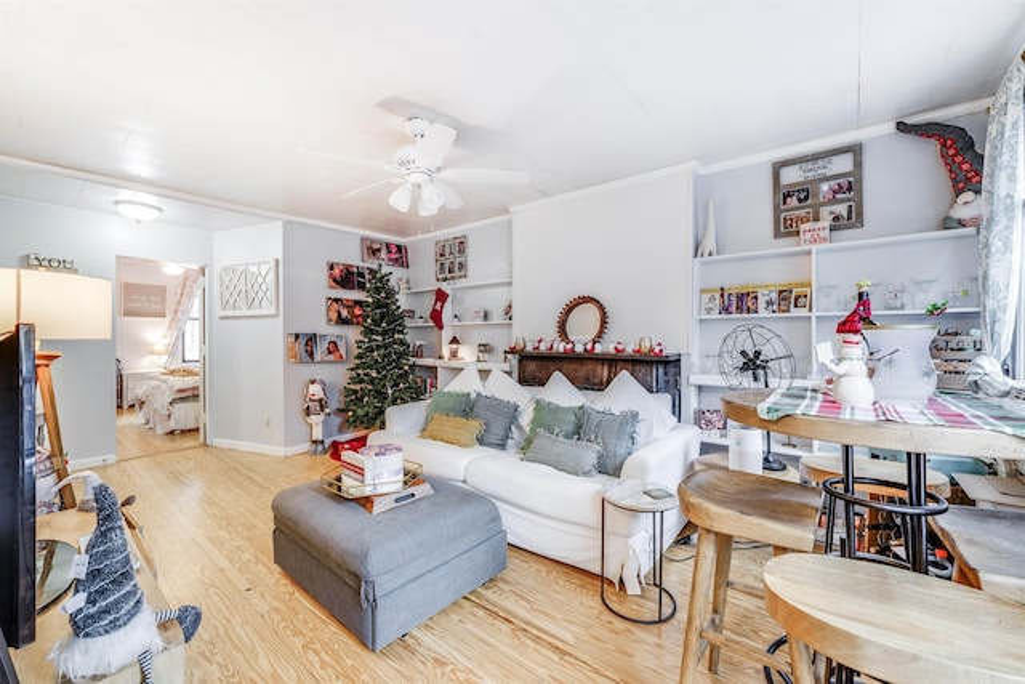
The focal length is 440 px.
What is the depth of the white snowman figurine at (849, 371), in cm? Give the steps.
Edges: (841, 334), (857, 408)
Real span ≈ 17.4 cm
Span in the image = √((857 − 841)² + (408 − 334)²) = 76 px
Distance = focal length × real span / span in the image = 440 × 17.4 / 76 = 100.7 cm
